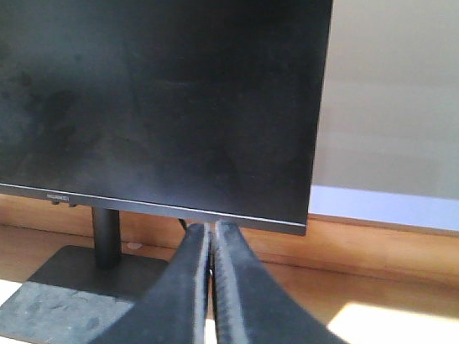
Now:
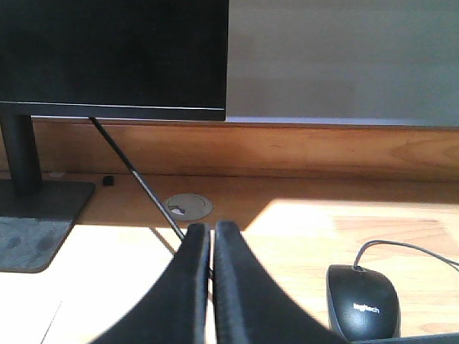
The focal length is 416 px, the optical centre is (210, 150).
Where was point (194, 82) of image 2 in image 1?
[277, 196]
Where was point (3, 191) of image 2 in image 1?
[86, 262]
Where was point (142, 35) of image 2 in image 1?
[231, 150]
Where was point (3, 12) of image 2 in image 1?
[110, 121]
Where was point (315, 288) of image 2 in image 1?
out of view
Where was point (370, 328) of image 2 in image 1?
out of view
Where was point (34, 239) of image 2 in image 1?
[111, 322]
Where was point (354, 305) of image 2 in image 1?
out of view
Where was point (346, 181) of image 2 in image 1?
[430, 288]
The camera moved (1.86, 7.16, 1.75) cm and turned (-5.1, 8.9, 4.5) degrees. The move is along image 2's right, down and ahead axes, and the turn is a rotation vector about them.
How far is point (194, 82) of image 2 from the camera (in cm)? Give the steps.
In image 1: (277, 196)
Lens distortion: small
Corrected for the turn = (277, 196) rotated by (5.1, -8.9, -4.5) degrees = (214, 156)
Disparity in y = 156 - 82 = 74 px
Pixels from centre = 156 - 150 = 6 px
Depth = (focal length × move down - pixels from centre × move ahead) / disparity = (416 × 7.16 - 6 × 1.75) / 74 = (2978.56 - 10.5) / 74 = 2968.06 / 74 = 40.1 cm
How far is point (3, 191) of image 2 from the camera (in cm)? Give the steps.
In image 1: (86, 262)
Lens distortion: small
Corrected for the turn = (86, 262) rotated by (5.1, -8.9, -4.5) degrees = (24, 241)
Disparity in y = 241 - 191 = 50 px
Pixels from centre = 241 - 150 = 91 px
Depth = (focal length × move down - pixels from centre × move ahead) / disparity = (416 × 7.16 - 91 × 1.75) / 50 = (2978.56 - 159.25) / 50 = 2819.31 / 50 = 56.4 cm
